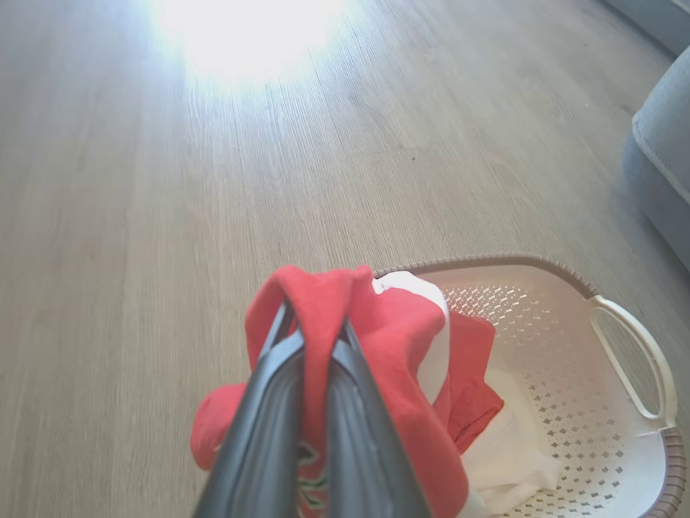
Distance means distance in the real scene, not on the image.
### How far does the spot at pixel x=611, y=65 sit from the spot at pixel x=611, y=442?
86.5 centimetres

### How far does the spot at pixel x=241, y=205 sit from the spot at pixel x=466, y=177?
38.4 centimetres

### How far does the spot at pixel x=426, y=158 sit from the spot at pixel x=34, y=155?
73.5 centimetres

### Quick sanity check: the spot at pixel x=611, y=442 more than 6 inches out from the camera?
Yep

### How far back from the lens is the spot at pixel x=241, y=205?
56.7 centimetres

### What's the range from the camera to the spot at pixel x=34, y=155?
60.9 centimetres

